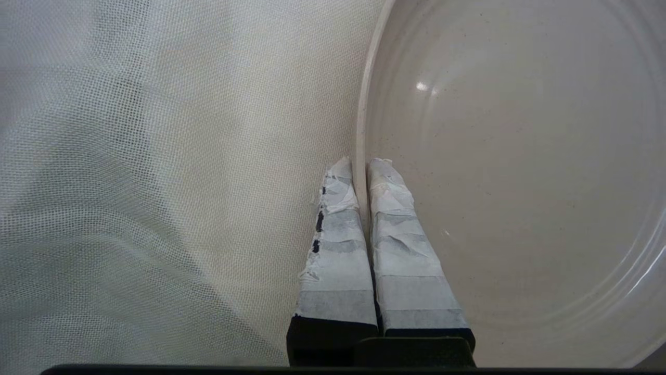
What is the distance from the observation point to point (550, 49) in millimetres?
185

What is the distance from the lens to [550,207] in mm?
202

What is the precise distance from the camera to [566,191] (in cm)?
20.2

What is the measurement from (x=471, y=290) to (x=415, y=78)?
120 mm

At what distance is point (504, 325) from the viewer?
0.187 m

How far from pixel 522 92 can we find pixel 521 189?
0.055 metres

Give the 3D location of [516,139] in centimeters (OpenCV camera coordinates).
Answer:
(10.6, -3.1, 19.5)

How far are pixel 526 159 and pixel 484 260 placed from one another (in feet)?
0.212

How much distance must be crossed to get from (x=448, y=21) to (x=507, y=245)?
0.424 feet

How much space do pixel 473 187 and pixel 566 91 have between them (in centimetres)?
7.6

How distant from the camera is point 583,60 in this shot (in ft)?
0.616

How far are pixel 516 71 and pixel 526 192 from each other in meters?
0.070

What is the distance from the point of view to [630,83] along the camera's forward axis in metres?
0.186

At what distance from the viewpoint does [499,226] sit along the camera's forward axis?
0.199 meters

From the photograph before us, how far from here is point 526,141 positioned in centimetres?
19.6

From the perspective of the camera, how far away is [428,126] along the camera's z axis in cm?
18.2

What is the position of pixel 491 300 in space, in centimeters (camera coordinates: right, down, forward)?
(9.0, 6.2, 19.2)

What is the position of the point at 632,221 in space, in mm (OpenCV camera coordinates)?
(173, 17, 194)
